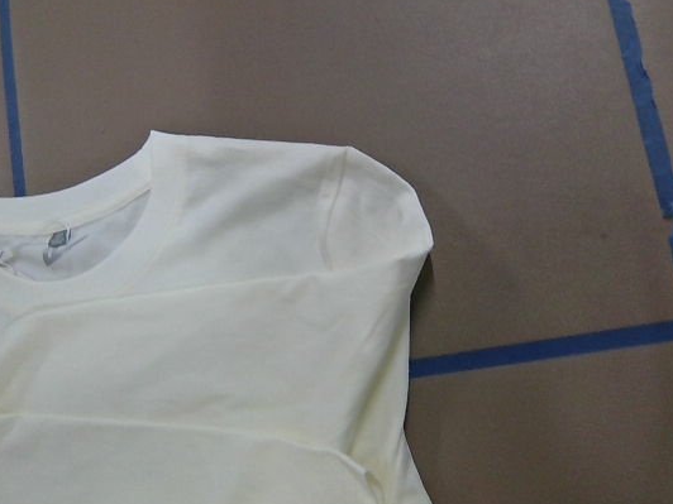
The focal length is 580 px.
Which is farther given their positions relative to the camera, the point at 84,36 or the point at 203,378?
the point at 84,36

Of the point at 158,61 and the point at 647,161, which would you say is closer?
the point at 647,161

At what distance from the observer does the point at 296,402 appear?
335mm

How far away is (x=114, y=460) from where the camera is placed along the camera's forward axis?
1.187 ft

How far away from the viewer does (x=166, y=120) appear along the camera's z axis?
382 mm

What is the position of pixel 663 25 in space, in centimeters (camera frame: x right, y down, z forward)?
(16.9, -11.8, 30.7)

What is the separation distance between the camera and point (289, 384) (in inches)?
13.28

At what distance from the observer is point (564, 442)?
30.1 cm

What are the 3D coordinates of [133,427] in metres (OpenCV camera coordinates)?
(-0.126, 0.110, 0.361)

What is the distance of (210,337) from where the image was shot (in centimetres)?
35.5

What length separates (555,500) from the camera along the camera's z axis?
0.982 ft

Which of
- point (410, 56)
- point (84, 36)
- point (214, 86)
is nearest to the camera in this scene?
point (410, 56)

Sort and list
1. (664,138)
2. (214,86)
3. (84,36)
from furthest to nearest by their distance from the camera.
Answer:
(84,36), (214,86), (664,138)

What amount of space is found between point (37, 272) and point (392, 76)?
270 millimetres

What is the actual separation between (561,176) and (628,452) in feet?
0.469

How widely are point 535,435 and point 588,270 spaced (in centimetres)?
8.9

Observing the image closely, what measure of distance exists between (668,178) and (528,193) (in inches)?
2.64

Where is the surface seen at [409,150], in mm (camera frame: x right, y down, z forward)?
(42, -58, 337)

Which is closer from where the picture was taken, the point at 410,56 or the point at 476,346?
the point at 476,346

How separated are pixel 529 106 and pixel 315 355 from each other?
18.2cm

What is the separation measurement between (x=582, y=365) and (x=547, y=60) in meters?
0.164

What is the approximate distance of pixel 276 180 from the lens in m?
0.355

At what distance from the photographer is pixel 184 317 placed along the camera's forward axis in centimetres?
36.2
